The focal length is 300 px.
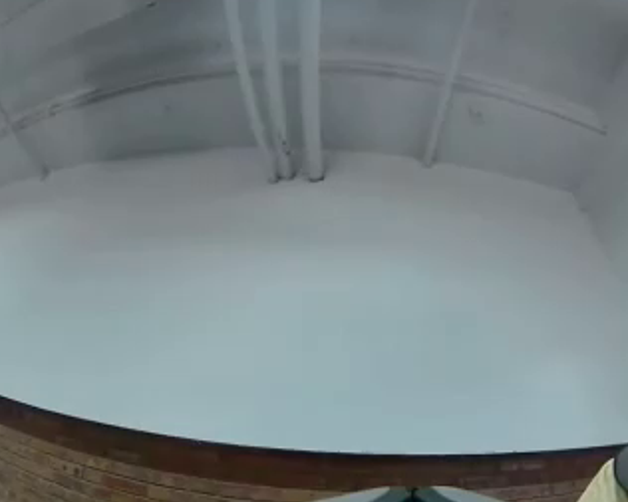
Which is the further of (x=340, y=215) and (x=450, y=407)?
(x=340, y=215)

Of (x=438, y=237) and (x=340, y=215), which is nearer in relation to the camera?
(x=438, y=237)

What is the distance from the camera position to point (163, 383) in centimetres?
106.8

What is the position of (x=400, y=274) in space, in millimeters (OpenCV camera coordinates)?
(361, 92, 1252)

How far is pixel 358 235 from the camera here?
142.1 centimetres

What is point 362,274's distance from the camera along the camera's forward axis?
1272 millimetres

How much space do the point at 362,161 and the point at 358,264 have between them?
2.548ft

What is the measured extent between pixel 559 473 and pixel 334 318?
3.774 feet

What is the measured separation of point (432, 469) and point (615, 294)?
1.36 meters

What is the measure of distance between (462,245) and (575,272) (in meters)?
0.65

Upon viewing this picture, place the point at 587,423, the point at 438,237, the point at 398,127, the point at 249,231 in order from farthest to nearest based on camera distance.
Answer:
the point at 398,127 → the point at 249,231 → the point at 438,237 → the point at 587,423

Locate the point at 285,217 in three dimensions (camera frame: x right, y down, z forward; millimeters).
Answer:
(-138, -162, 1543)

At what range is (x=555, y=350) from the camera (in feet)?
3.06

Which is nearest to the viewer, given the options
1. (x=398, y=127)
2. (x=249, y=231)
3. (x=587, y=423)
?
(x=587, y=423)

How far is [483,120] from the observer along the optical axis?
1542mm

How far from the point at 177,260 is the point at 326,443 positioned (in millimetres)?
1053

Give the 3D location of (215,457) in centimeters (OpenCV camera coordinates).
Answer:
(-41.8, 72.8, 97.7)

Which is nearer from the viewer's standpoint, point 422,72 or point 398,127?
point 422,72

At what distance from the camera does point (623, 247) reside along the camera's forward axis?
1.11 meters

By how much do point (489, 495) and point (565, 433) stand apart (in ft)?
1.28

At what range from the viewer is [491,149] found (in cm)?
164.6

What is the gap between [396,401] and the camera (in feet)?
2.97

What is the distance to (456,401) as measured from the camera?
869 mm
